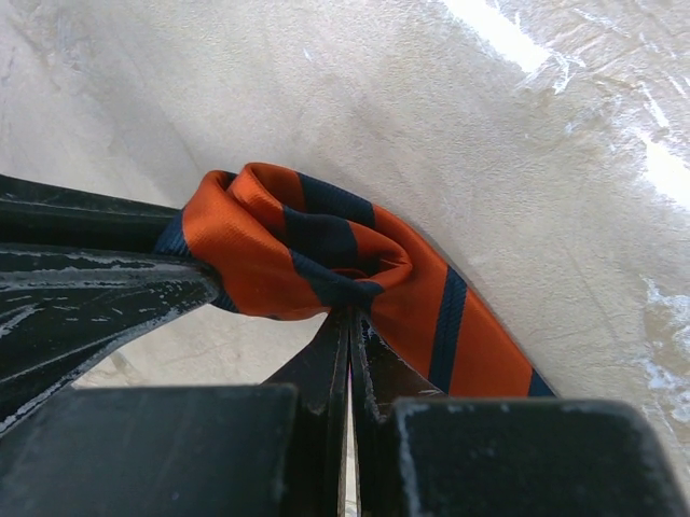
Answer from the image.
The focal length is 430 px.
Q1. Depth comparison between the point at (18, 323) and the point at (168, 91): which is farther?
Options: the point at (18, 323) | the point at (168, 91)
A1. the point at (168, 91)

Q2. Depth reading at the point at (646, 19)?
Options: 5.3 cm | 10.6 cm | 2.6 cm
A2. 10.6 cm

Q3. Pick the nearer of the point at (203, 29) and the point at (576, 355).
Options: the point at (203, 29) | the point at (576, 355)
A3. the point at (576, 355)

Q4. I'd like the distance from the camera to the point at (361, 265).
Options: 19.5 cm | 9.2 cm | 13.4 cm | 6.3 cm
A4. 13.4 cm

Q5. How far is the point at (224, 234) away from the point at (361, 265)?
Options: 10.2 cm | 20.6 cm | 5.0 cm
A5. 5.0 cm

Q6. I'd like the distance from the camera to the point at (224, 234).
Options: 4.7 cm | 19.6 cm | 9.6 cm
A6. 9.6 cm

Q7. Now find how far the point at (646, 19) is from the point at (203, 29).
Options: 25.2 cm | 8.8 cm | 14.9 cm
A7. 14.9 cm

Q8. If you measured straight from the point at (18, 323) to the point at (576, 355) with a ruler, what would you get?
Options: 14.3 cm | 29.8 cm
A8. 14.3 cm

